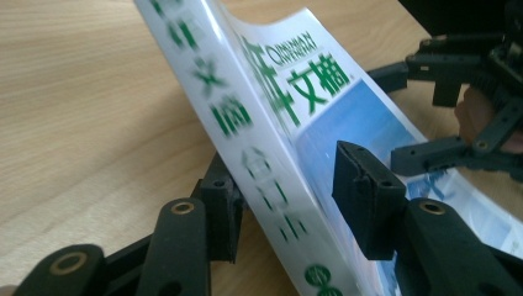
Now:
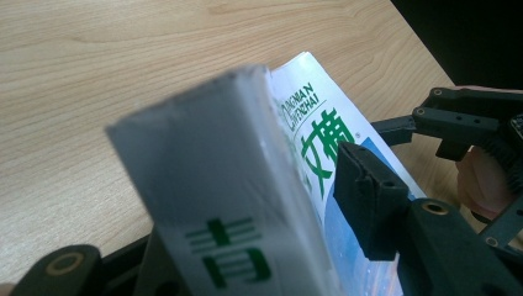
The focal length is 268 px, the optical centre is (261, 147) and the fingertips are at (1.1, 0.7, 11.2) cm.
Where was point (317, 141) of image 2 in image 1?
[313, 75]
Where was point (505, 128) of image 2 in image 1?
[485, 60]
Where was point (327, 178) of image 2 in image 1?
[320, 103]
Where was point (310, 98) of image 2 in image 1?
[308, 43]
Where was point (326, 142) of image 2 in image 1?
[323, 77]
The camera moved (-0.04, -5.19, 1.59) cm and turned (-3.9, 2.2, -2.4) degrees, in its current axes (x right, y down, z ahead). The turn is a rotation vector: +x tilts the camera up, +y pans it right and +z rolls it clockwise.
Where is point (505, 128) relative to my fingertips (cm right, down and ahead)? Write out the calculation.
Match in image 1: (485, 60)
Lens distortion: small
Without the rotation = (485, 60) rotated by (3.9, -2.2, 2.4) degrees = (477, 52)
Disparity in y = 52 - 128 = -76 px
Pixels from centre = 52 - 147 = -95 px
Depth = (focal length × move down - pixels from centre × move ahead) / disparity = (268 × (-5.19) - (-95) × 1.59) / (-76) = (-1390.92 - (-151.05)) / (-76) = -1239.87 / (-76) = 16.3 cm
Right of the camera ≈ 15.0 cm
Down from the camera ≈ -1.1 cm
Offset = (right, down, depth) - fingertips = (15.0, -1.1, 16.3) - (1.1, 0.7, 11.2) = (13.9, -1.8, 5.1) cm
Would closing now pinch that exact spot? no
